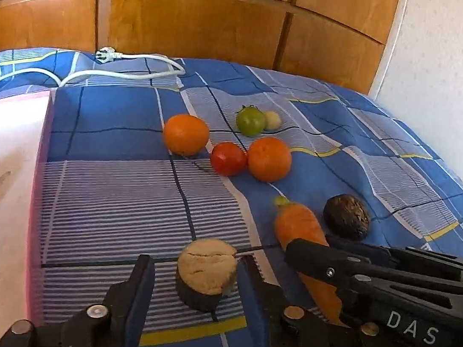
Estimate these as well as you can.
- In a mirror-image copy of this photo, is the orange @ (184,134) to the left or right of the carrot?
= right
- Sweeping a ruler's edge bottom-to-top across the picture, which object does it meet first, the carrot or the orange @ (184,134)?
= the carrot
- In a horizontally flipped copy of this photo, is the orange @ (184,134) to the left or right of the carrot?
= right
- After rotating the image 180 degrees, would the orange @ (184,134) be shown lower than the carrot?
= yes
